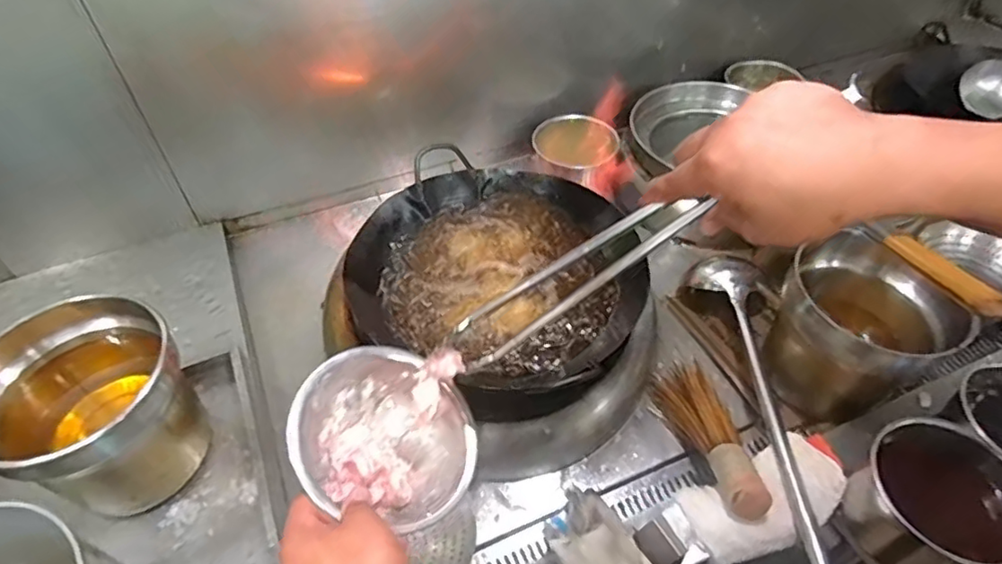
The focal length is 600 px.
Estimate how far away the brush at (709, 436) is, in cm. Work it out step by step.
Edges: (663, 368), (764, 516)
Actual size across the line of sight ≈ 25.7 cm
Apparent size = √((764 − 663)² + (516 − 368)²) = 179 px
Depth = focal length × actual size ÷ apparent size = 600 × 25.7 ÷ 179 = 86.1 cm
